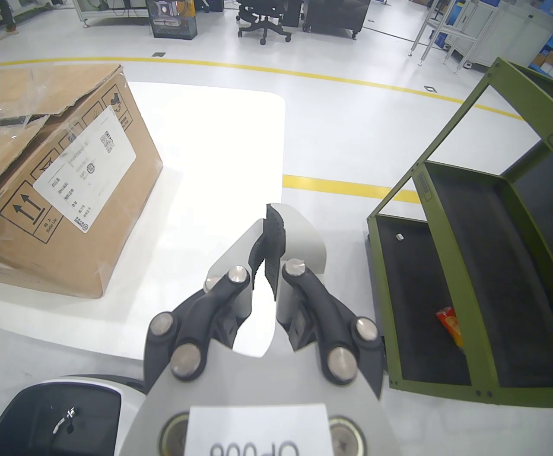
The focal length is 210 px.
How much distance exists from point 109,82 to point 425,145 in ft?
6.485

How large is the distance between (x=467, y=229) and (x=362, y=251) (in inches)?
19.06

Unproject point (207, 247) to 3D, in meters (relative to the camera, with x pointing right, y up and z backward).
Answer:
(-0.083, -0.033, -0.296)

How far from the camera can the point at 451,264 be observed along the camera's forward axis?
1.713ft

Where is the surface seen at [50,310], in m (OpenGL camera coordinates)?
(-0.258, -0.103, -0.238)

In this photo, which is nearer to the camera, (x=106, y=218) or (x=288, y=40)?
(x=106, y=218)

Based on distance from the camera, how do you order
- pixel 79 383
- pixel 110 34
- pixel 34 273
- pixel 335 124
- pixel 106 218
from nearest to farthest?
pixel 34 273, pixel 106 218, pixel 79 383, pixel 335 124, pixel 110 34

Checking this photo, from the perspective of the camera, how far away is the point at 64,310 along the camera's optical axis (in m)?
0.240

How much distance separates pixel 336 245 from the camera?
1044 mm

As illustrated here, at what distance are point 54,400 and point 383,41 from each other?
14.017ft

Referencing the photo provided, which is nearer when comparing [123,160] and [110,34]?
[123,160]

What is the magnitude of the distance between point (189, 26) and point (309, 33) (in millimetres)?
1468

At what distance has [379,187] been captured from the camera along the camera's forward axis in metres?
1.258

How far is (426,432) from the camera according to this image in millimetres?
668

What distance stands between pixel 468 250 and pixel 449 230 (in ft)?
0.276

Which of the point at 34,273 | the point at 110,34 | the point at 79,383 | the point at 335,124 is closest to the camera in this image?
the point at 34,273

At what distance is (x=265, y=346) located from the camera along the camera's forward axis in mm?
239

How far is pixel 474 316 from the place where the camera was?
0.437 metres

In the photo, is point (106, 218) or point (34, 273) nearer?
point (34, 273)

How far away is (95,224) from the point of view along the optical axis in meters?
0.242

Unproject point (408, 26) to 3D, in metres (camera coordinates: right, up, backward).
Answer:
(2.487, 3.400, -3.144)

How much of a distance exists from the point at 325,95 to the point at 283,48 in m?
0.971

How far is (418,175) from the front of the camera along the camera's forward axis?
2.289 ft
